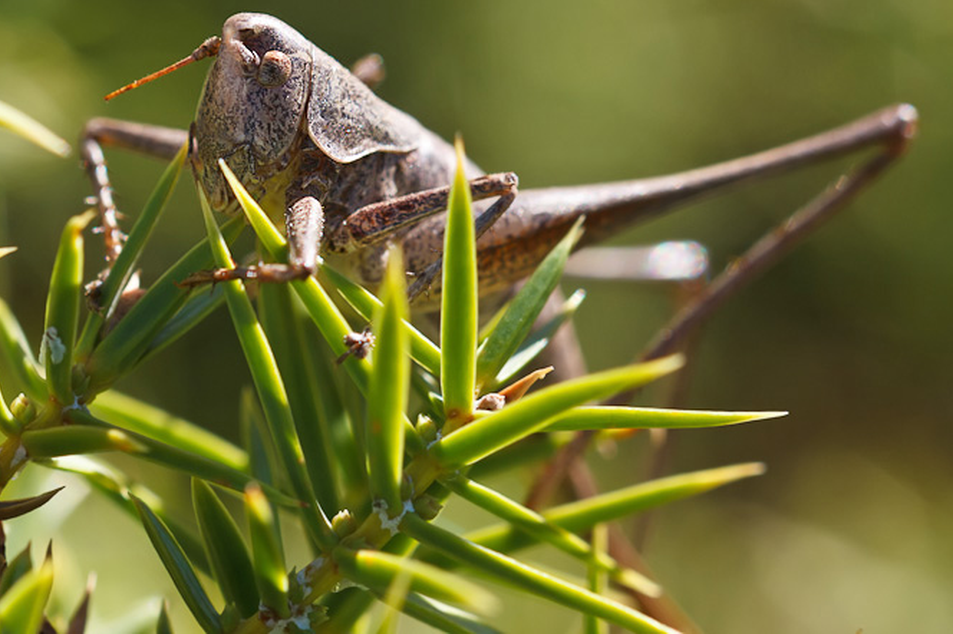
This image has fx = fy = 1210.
The green needle leaf at <267, 385> appears at a camera distance of 4 cm.
